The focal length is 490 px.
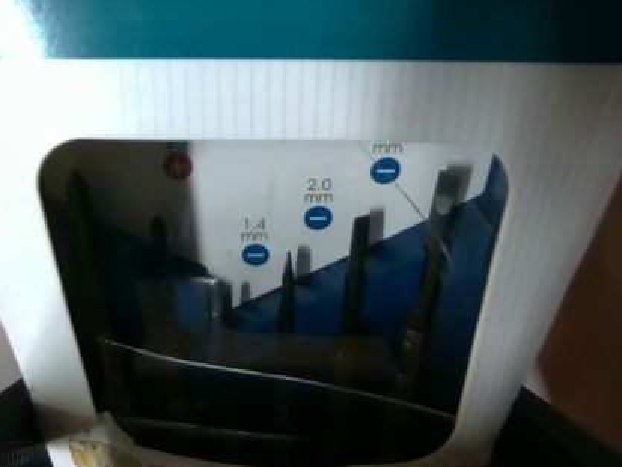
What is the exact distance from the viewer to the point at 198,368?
71mm

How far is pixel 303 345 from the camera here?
75 mm

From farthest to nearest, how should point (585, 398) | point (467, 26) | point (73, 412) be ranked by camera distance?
point (585, 398), point (73, 412), point (467, 26)

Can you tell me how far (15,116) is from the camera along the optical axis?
47 mm

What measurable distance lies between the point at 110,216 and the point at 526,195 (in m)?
0.05

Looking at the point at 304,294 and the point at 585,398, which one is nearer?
the point at 304,294

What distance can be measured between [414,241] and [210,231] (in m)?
0.03

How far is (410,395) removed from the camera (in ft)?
0.24

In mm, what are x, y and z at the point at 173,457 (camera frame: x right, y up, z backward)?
(-21, -34, -73)

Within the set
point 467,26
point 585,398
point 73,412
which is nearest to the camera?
point 467,26

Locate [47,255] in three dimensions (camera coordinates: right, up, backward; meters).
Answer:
(-0.032, -0.003, -0.056)

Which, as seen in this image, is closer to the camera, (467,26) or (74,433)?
(467,26)

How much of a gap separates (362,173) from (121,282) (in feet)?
0.12

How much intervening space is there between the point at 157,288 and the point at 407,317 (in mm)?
37

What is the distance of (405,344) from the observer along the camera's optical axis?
0.07m

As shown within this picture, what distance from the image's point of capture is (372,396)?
73mm

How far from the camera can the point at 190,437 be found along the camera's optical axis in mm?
73

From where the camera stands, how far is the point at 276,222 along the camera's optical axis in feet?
0.23

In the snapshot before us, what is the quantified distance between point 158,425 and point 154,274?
23mm

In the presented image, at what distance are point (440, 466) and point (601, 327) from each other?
0.26 m

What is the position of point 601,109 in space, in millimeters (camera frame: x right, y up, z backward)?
(28, 12, -50)

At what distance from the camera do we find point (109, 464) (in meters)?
0.07

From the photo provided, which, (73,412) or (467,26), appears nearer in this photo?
(467,26)
